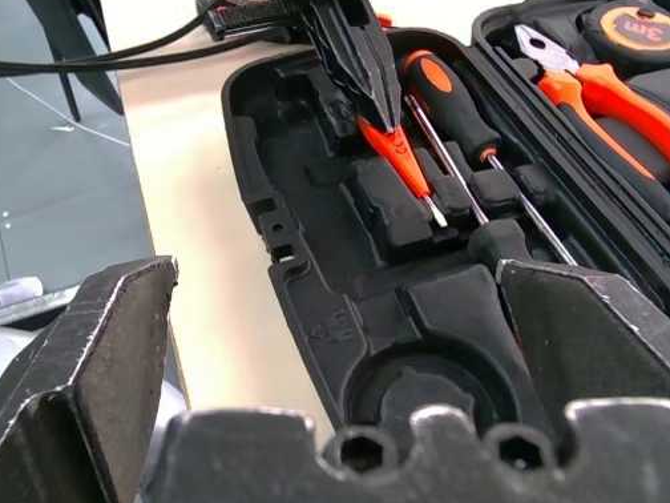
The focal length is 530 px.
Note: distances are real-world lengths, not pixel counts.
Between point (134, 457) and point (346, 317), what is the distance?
0.439 feet

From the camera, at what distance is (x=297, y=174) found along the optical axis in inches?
10.79

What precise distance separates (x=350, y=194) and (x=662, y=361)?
0.676 feet

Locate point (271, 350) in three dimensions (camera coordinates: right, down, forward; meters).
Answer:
(-0.026, 0.041, 0.220)

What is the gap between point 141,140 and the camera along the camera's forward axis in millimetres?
302

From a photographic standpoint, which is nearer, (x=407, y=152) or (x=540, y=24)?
(x=407, y=152)

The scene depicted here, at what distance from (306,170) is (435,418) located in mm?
232

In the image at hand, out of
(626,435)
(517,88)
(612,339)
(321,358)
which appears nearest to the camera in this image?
(626,435)

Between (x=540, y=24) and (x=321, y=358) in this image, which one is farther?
(x=540, y=24)

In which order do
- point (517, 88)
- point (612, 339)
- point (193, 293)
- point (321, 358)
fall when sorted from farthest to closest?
point (517, 88) → point (193, 293) → point (321, 358) → point (612, 339)

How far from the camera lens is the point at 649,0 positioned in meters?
0.333

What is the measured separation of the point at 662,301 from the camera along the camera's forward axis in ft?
0.686

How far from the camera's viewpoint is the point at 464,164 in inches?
10.21

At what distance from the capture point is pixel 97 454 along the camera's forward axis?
0.061 metres

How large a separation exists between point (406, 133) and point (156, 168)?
0.446 ft

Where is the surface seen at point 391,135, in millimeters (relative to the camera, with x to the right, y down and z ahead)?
(28, -57, 263)

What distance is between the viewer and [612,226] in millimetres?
227

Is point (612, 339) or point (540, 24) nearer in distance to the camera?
point (612, 339)

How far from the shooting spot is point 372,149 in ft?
0.931

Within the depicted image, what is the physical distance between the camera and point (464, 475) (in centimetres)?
4.6

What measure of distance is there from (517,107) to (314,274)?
14.1cm

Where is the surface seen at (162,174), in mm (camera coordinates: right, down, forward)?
(-93, -42, 284)

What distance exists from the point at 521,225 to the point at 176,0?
0.315 metres
